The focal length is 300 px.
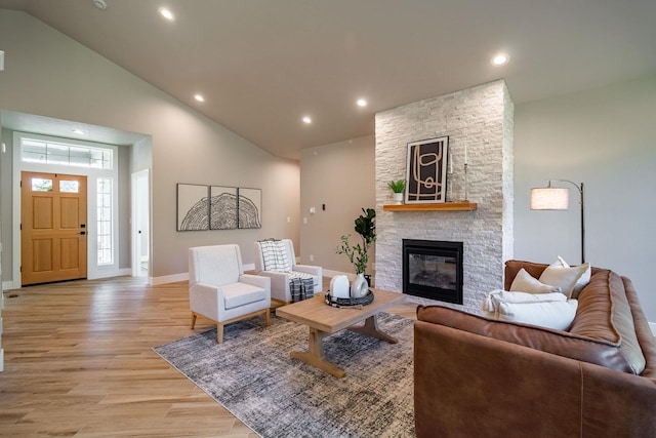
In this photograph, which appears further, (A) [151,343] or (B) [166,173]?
(B) [166,173]

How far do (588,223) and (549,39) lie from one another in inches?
83.1

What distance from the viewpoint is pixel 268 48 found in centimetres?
380

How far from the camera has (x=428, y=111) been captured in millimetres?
4160

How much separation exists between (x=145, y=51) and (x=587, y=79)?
5.75 meters

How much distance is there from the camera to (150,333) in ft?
10.6

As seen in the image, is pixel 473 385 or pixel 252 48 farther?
pixel 252 48

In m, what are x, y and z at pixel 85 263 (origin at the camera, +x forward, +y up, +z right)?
(5.74, -0.83, -4.58)

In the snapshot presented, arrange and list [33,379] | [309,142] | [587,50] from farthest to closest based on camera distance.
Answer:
[309,142] → [587,50] → [33,379]

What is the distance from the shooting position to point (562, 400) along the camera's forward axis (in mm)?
1034

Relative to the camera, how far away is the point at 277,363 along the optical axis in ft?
8.39

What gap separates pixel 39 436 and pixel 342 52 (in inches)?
162

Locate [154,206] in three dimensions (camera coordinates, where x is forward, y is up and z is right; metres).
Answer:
(5.36, 0.22, -3.07)

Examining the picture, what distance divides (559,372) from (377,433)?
1.11 m

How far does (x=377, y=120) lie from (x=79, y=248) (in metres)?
5.88

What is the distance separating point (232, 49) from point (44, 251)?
15.8 feet

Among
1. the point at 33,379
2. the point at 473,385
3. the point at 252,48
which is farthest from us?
the point at 252,48

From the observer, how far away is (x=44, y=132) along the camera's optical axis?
5133mm

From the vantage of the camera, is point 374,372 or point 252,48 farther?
point 252,48

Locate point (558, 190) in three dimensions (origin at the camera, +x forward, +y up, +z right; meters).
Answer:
(2.91, 0.27, 2.20)

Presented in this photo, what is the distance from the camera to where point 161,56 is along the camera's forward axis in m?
4.47

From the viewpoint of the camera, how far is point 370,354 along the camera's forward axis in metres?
2.73

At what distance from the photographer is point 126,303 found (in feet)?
14.1
